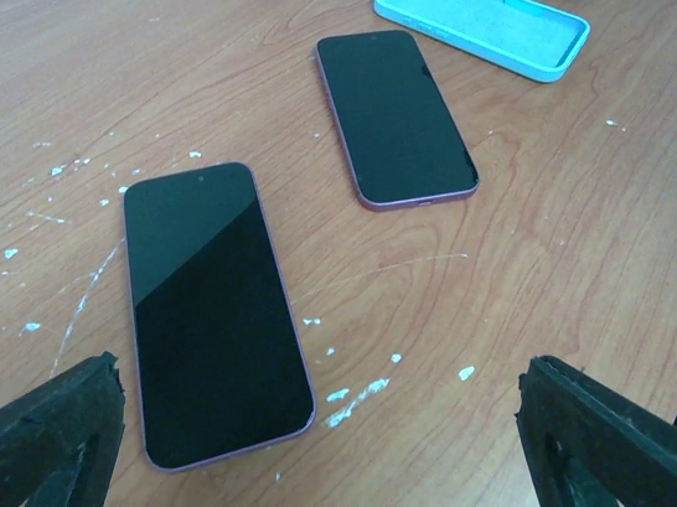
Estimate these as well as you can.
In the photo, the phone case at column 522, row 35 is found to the right of the gripper.
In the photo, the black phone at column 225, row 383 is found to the left of the gripper.
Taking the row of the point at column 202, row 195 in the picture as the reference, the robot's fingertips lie below it.
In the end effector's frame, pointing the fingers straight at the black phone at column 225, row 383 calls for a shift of 40 mm to the left and 81 mm down.
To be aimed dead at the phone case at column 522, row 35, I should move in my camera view up.
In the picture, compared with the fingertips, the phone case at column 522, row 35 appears higher.
